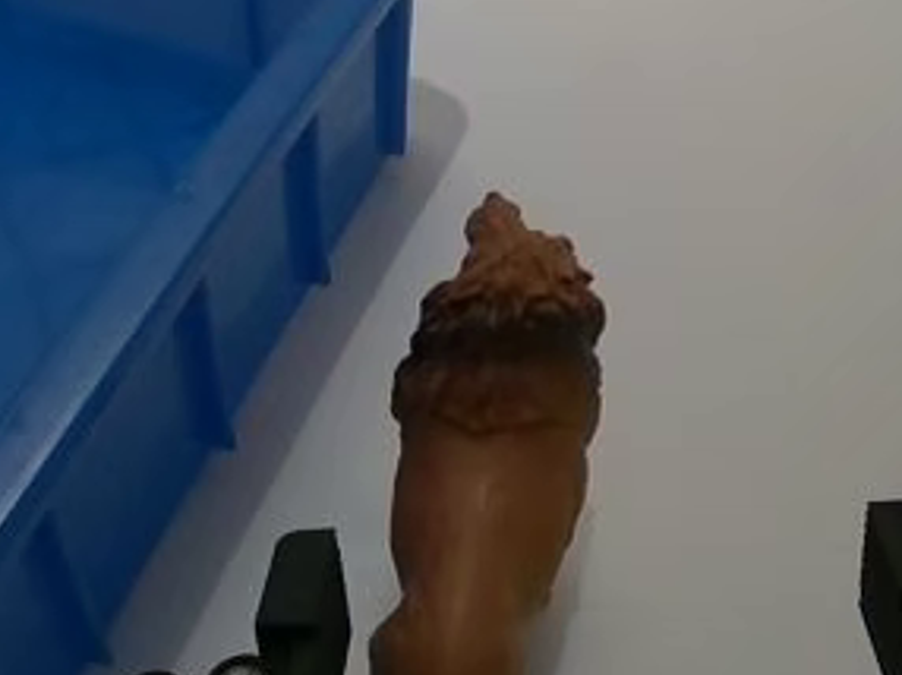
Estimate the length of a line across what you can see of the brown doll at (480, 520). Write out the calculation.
Physical span ≈ 2.9 cm
Edges: (394, 513), (576, 529)
Span in pixels = sqrt((576 - 394)^2 + (529 - 513)^2) = 183 px
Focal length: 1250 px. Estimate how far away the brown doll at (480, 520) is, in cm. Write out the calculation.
Distance from the camera = focal length * physical span / span in pixels = 1250 * 2.9 / 183 = 19.8 cm
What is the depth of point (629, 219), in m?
0.312
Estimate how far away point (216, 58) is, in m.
0.323
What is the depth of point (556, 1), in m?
0.369
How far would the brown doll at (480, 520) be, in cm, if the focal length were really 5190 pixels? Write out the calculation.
Distance from the camera = focal length * physical span / span in pixels = 5190 * 2.9 / 183 = 82.2 cm
